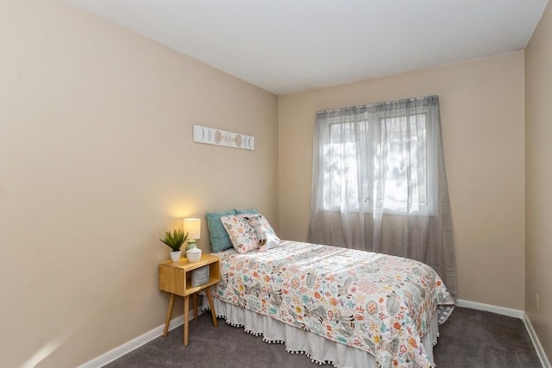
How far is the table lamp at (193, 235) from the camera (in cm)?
279.1
